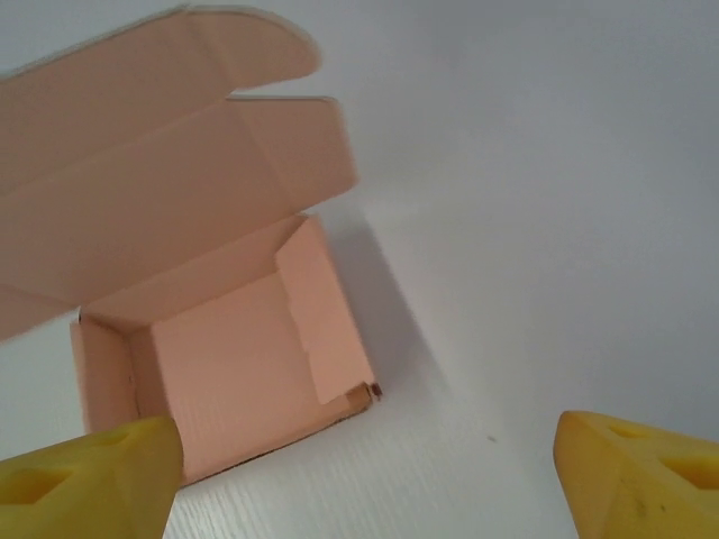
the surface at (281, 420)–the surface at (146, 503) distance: 17 cm
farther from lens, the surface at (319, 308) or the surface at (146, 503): the surface at (319, 308)
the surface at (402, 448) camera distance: 24 cm
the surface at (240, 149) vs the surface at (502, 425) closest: the surface at (240, 149)
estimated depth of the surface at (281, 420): 25 cm
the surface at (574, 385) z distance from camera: 23 cm
